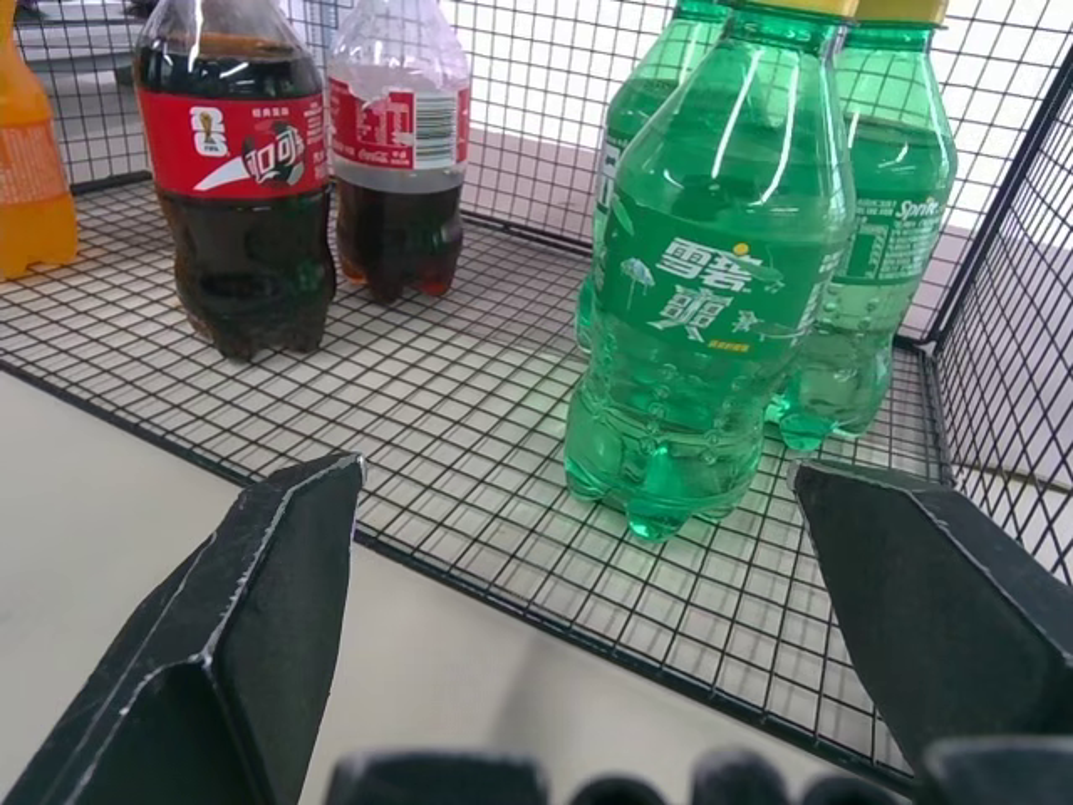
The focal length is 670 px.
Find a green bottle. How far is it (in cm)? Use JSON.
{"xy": [731, 213], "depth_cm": 15.8}
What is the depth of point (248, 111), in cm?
23.1
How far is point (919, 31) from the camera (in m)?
0.216
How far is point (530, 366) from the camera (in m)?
0.306
